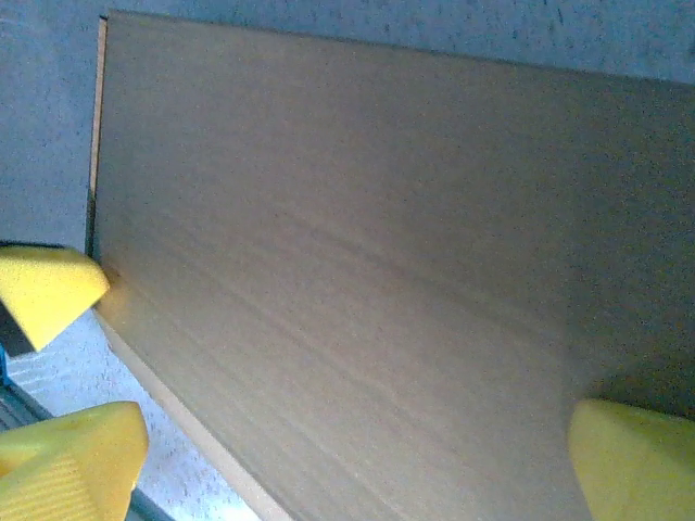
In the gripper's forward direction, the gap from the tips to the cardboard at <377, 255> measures 0.041 meters.
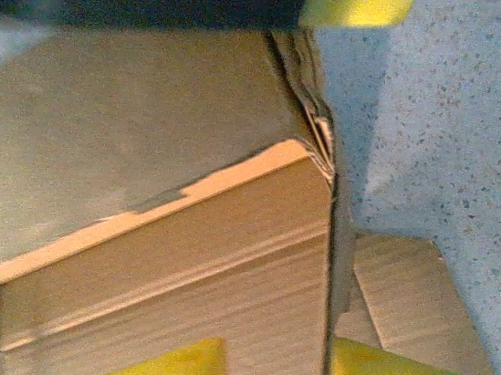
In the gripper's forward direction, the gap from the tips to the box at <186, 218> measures 0.150 meters.
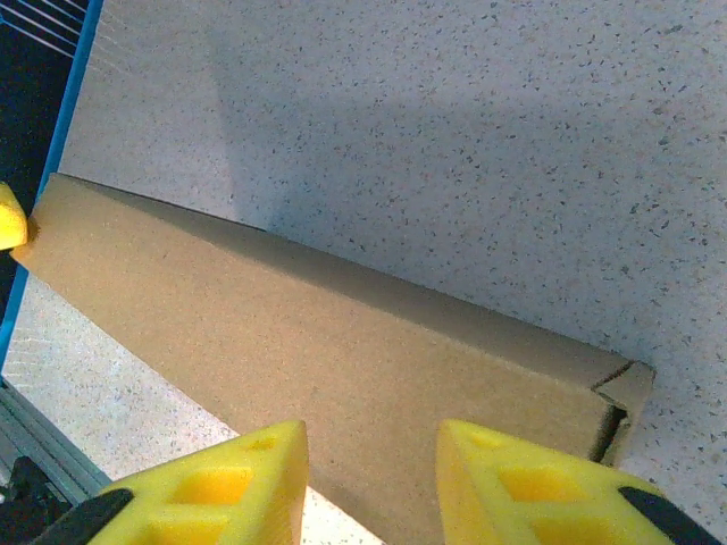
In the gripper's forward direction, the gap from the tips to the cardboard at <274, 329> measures 0.038 meters.
